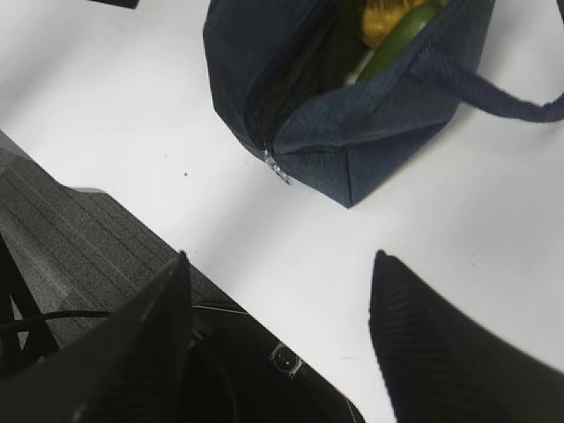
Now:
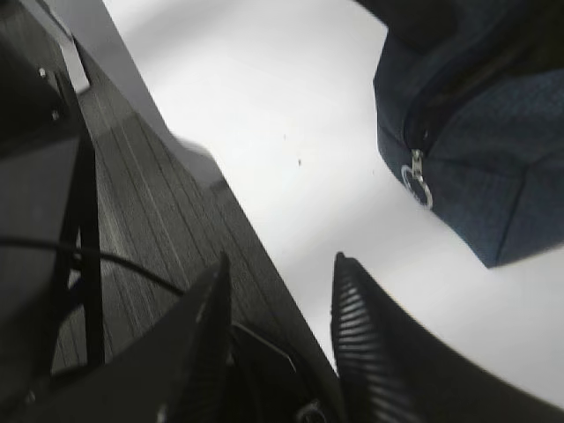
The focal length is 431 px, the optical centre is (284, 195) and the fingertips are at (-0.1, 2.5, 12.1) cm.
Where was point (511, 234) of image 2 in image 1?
[353, 184]
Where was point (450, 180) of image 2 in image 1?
[297, 164]
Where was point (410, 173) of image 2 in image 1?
[269, 164]
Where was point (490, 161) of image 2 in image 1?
[317, 148]
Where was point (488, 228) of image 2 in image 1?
[336, 185]
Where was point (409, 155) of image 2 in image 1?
[262, 154]
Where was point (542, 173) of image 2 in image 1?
[356, 146]
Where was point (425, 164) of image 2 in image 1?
[276, 158]
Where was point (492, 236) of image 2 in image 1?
[341, 189]
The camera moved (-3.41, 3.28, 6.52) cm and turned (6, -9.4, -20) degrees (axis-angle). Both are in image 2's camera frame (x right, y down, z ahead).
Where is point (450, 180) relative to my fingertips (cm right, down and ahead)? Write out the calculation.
In image 1: (297, 164)
Lens distortion: small
With the camera's turn undone = (297, 164) rotated by (-6, 9.4, 20) degrees = (370, 227)
Parallax in x = 370 − 450 = -80 px
Pixels from centre = 370 − 284 = 86 px
Depth = (focal length × move right − pixels from centre × move ahead) / parallax = (431 × (-3.41) − 86 × 6.52) / (-80) = (-1469.71 − 560.72) / (-80) = -2030.43 / (-80) = 25.4 cm
Right of the camera = (x − centre x) × depth / focal length = (450 − 284) × 25.4 / 431 = 9.8 cm
Down from the camera = (y − centre y) × depth / focal length = (180 − 195) × 25.4 / 431 = -0.9 cm
From the fingertips = (right, down, depth) − fingertips = (9.8, -0.9, 25.4) − (-0.1, 2.5, 12.1) = (9.9, -3.4, 13.3) cm
Between the fingers? no
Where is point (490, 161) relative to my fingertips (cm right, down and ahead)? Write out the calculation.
In image 1: (317, 148)
Lens distortion: small
With the camera's turn undone = (317, 148) rotated by (-6, 9.4, 20) degrees = (395, 219)
Parallax in x = 395 − 490 = -95 px
Pixels from centre = 395 − 284 = 111 px
Depth = (focal length × move right − pixels from centre × move ahead) / parallax = (431 × (-3.41) − 111 × 6.52) / (-95) = (-1469.71 − 723.72) / (-95) = -2193.43 / (-95) = 23.1 cm
Right of the camera = (x − centre x) × depth / focal length = (490 − 284) × 23.1 / 431 = 11.0 cm
Down from the camera = (y − centre y) × depth / focal length = (161 − 195) × 23.1 / 431 = -1.8 cm
From the fingertips = (right, down, depth) − fingertips = (11.0, -1.8, 23.1) − (-0.1, 2.5, 12.1) = (11.1, -4.3, 11.0) cm
Between the fingers? no
